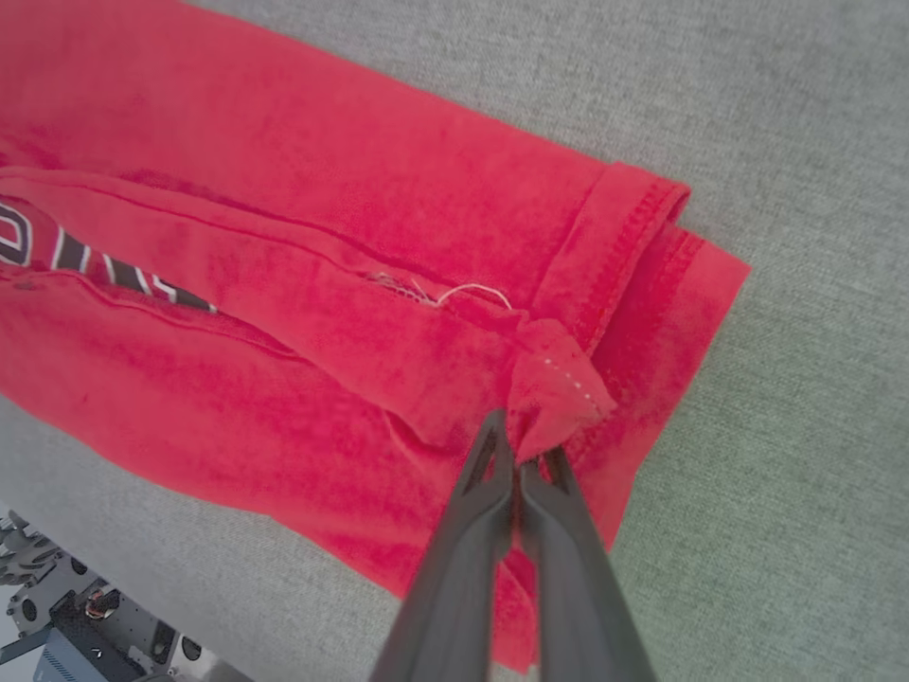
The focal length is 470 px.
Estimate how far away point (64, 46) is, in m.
0.150
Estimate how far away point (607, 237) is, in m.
0.106
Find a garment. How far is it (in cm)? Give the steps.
Location: (298, 188)
Edges: (197, 495), (357, 66)
Apparent size = sqrt((357 - 197)**2 + (495 - 66)**2) = 458 px
Physical size ~ 14.1 cm
Distance = focal length * physical size / apparent size = 470 * 14.1 / 458 = 14.5 cm
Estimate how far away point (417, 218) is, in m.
0.124
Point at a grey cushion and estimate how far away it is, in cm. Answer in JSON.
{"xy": [871, 529], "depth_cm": 11.3}
